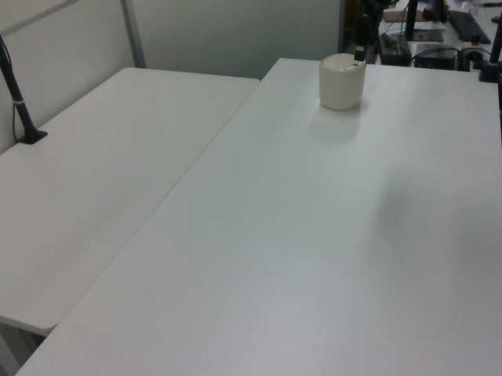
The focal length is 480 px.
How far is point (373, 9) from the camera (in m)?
0.965
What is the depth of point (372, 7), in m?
0.963
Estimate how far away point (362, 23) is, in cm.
95.8
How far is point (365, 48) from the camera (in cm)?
100.7
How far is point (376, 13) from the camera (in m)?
0.989
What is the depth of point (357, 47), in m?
1.012
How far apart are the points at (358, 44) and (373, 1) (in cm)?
8.6
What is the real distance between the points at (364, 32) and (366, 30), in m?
0.006
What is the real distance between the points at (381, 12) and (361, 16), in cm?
7.9
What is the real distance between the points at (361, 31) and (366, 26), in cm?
1.4
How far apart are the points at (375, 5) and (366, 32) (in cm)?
5.5
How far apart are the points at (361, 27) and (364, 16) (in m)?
0.022
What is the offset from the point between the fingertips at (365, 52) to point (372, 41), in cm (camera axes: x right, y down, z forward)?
2.3, -3.0, 2.3
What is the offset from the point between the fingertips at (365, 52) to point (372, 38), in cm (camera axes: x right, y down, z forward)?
2.2, -3.6, 1.9
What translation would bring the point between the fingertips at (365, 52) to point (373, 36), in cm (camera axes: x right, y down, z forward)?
2.3, -4.0, 1.5
